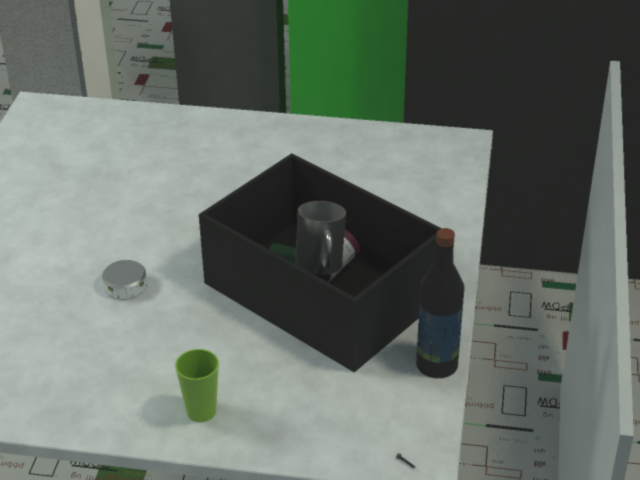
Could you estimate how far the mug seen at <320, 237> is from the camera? 2.34 m.
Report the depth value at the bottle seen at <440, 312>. 2.21 m.
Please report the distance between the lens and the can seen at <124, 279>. 2.48 m.
